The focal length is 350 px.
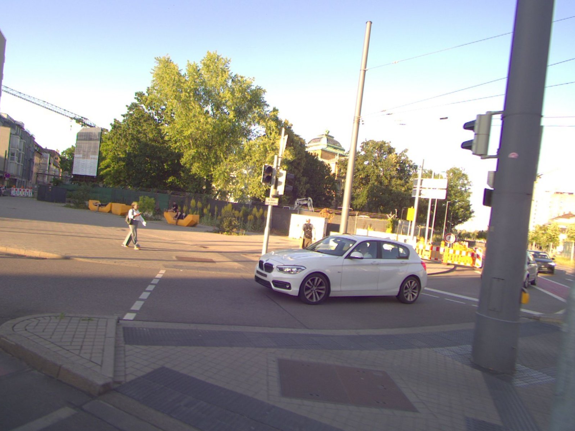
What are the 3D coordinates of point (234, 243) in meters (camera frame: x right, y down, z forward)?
(-2.94, 1.50, 19.35)

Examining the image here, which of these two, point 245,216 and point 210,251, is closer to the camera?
point 210,251

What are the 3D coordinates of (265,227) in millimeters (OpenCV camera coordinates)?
(-1880, 995, 29970)

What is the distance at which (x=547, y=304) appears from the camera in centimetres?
1164

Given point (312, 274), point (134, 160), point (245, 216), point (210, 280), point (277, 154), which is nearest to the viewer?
point (312, 274)

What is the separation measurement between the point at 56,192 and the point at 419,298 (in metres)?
40.3

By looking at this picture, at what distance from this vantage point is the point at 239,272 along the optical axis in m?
10.4

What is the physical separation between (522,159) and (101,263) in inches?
362

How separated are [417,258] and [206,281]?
201 inches

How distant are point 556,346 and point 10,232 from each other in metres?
15.8

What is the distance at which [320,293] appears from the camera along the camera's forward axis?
7.04 metres

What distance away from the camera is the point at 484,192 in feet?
16.0

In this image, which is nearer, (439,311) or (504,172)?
(504,172)

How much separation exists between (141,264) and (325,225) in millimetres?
18629

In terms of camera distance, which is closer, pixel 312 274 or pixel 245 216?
pixel 312 274

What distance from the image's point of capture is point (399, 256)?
8866 millimetres

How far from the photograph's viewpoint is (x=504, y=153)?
187 inches

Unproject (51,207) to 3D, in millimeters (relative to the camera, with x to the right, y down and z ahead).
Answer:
(-22487, -748, 32654)

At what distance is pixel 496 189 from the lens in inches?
188

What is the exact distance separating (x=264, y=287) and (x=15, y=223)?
46.3ft

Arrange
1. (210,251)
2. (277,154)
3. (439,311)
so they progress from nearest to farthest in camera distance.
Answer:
(439,311) < (210,251) < (277,154)

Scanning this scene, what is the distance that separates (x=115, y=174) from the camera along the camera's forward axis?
6580cm

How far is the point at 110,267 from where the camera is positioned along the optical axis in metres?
8.88
